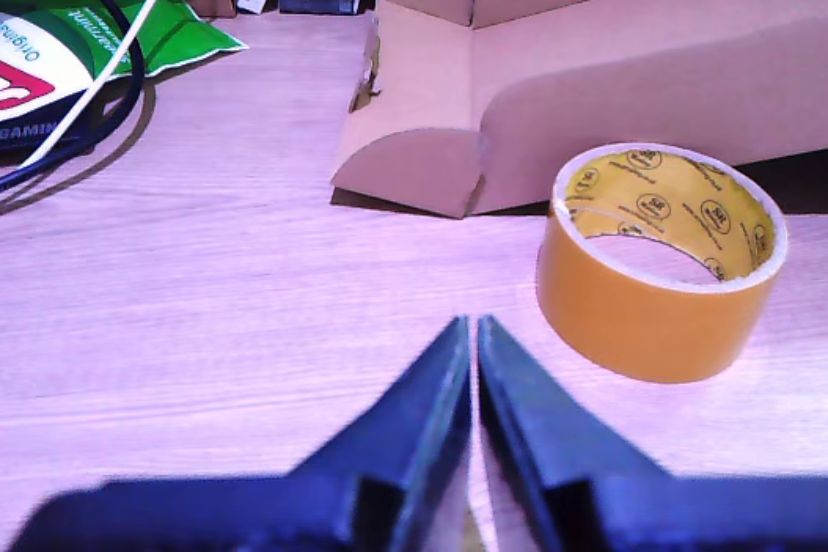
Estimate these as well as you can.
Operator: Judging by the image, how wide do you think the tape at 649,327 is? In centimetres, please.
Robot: Somewhere near 7.7 cm.
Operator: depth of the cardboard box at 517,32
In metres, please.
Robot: That's 0.462 m.
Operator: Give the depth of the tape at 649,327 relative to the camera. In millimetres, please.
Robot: 240 mm or so.
